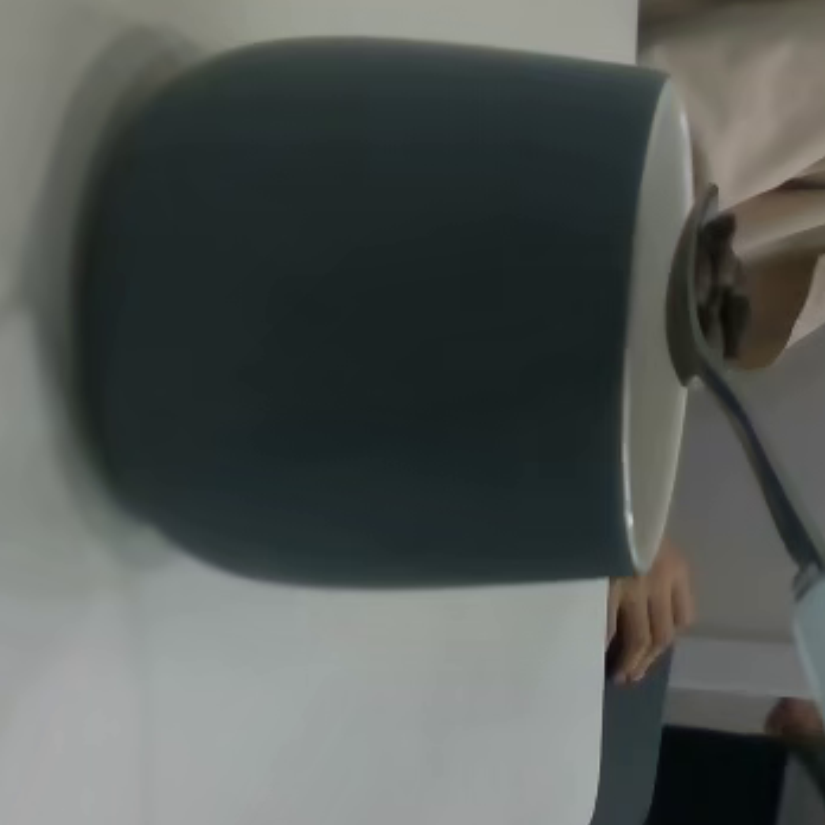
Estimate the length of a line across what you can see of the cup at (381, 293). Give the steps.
Actual span ≈ 9.0 cm
Endpoints: (378, 587), (385, 42)
Span in pixels = sqrt((385 - 378)^2 + (587 - 42)^2) = 545 px
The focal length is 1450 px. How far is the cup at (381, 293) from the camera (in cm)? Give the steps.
Depth = focal length * actual span / span in pixels = 1450 * 9.0 / 545 = 23.9 cm
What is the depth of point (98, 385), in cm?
23.6
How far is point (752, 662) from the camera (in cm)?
147.7
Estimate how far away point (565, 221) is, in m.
0.216
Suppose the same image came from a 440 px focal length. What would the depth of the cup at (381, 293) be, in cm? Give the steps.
Depth = focal length * actual span / span in pixels = 440 * 9.0 / 545 = 7.3 cm
